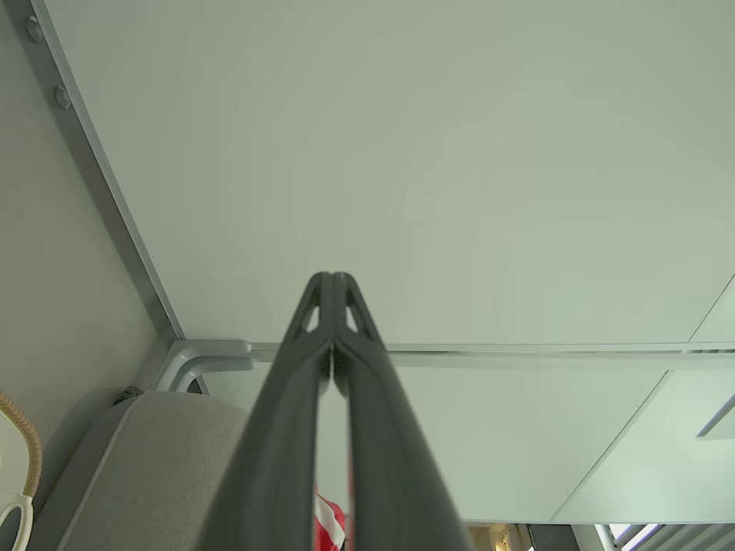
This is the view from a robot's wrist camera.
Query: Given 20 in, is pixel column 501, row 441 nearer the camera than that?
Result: Nope
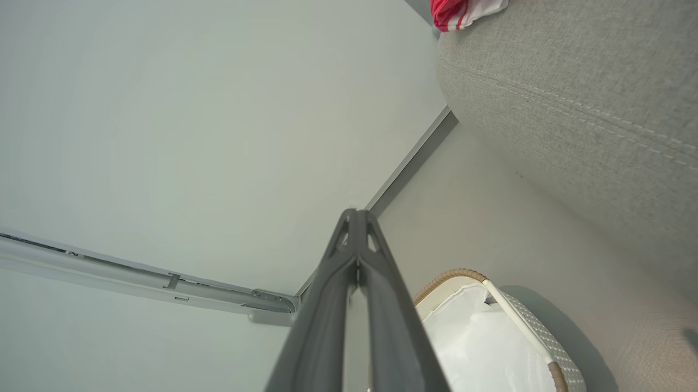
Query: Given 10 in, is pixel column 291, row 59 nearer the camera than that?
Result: Nope
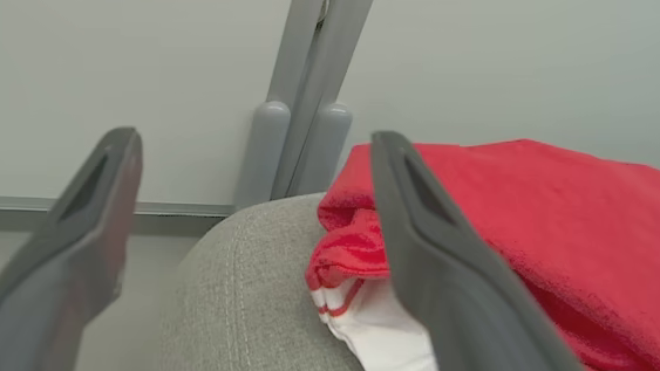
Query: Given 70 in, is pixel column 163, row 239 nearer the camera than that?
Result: Yep
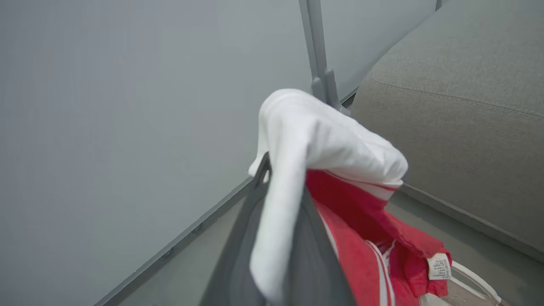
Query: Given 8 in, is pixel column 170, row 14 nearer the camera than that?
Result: Nope
